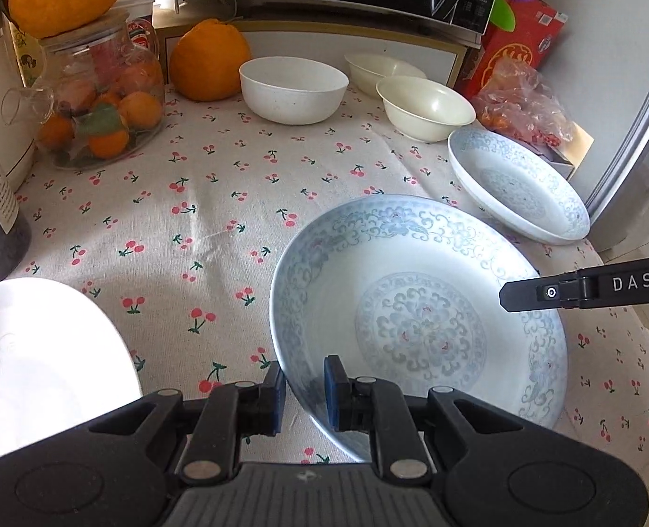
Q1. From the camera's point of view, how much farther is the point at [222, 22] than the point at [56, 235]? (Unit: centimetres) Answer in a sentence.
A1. The distance from the camera to the point at [222, 22] exceeds that to the point at [56, 235] by 10.8 cm.

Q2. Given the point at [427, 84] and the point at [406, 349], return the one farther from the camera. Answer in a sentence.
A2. Comparing how far the point at [427, 84] and the point at [406, 349] are from the camera, the farther is the point at [427, 84].

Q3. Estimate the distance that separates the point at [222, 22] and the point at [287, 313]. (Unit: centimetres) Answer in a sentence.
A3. From the point at [222, 22] to the point at [287, 313] it is 33.8 cm.

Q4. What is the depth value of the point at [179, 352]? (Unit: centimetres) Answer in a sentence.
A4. Relative to the camera, the point at [179, 352] sits at a depth of 16.7 cm.

